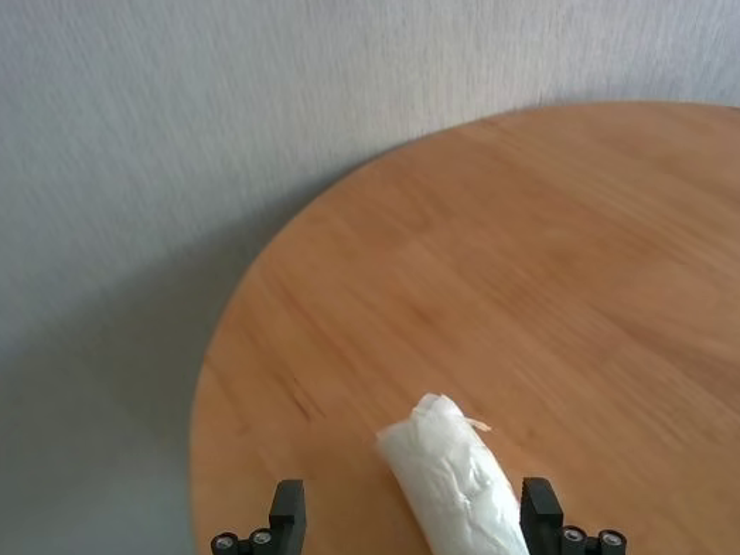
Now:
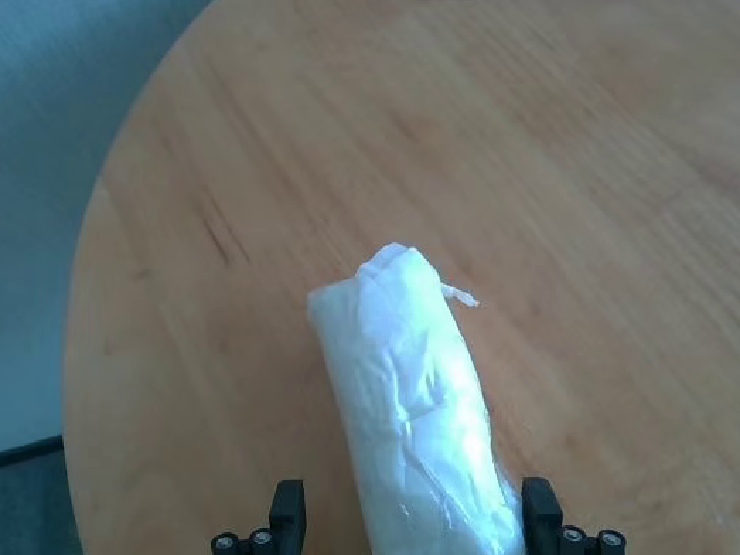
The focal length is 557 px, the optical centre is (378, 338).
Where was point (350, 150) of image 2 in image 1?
[386, 334]
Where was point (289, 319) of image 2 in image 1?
[357, 453]
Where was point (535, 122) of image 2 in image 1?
[512, 307]
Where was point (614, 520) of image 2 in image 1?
out of view
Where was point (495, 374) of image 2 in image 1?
[510, 480]
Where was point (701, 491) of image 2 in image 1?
[665, 548]
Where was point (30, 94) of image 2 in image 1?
[119, 304]
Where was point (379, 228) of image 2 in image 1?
[415, 386]
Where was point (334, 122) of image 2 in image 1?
[372, 315]
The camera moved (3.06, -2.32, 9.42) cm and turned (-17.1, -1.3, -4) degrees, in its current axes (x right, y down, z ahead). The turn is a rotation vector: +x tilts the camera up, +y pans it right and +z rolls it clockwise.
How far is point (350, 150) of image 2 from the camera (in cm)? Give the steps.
Same point in image 1: (386, 334)
Lens distortion: small
Corrected for the turn = (386, 334) rotated by (17.1, 1.3, 4) degrees = (406, 163)
Disparity in x = 406 - 350 = 56 px
Pixels from centre = 406 - 378 = 28 px
Depth = (focal length · move right - pixels from centre · move ahead) / disparity = (557 · 3.06 - 28 · 9.42) / 56 = (1704.42 - 263.76) / 56 = 1440.66 / 56 = 25.7 cm
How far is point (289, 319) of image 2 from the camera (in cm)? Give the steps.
Same point in image 1: (357, 453)
Lens distortion: small
Corrected for the turn = (357, 453) rotated by (17.1, 1.3, 4) degrees = (368, 284)
Disparity in x = 368 - 289 = 79 px
Pixels from centre = 368 - 378 = -10 px
Depth = (focal length · move right - pixels from centre · move ahead) / disparity = (557 · 3.06 - (-10) · 9.42) / 79 = (1704.42 - (-94.2)) / 79 = 1798.62 / 79 = 22.8 cm
